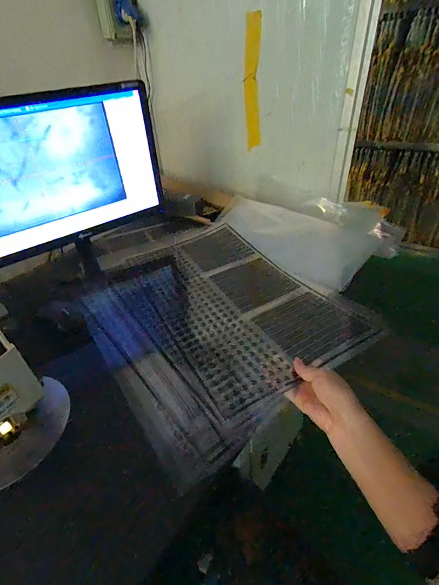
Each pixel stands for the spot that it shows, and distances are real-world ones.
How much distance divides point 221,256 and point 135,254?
0.764 feet

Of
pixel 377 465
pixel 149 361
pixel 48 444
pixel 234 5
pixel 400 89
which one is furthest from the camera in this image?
pixel 400 89

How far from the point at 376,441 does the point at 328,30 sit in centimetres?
86.9

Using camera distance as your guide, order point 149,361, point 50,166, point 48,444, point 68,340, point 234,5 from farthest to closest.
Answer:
point 234,5 → point 50,166 → point 68,340 → point 149,361 → point 48,444

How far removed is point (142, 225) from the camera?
0.86m

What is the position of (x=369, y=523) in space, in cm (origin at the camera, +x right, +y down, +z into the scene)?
(17.7, 27.3, 36.0)

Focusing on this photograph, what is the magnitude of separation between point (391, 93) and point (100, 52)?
1.93 metres

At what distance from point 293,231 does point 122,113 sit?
0.52 metres

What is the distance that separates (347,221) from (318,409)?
68.9cm

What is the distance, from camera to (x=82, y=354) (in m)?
0.54

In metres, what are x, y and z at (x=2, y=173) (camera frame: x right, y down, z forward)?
(-0.415, -0.229, 0.585)

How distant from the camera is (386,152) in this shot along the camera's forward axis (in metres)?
2.18

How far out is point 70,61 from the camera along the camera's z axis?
0.90m

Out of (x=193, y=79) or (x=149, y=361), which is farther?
(x=193, y=79)

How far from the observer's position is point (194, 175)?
1.20 metres

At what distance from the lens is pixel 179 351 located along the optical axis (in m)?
0.52

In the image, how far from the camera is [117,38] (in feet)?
3.08

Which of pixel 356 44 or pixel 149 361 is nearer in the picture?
pixel 149 361

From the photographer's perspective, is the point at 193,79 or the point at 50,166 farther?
the point at 193,79

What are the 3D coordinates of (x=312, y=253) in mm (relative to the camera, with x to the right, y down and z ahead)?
(254, -107, 835)

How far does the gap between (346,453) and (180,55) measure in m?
1.18

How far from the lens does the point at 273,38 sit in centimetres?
78.9

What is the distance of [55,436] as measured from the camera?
1.433 feet
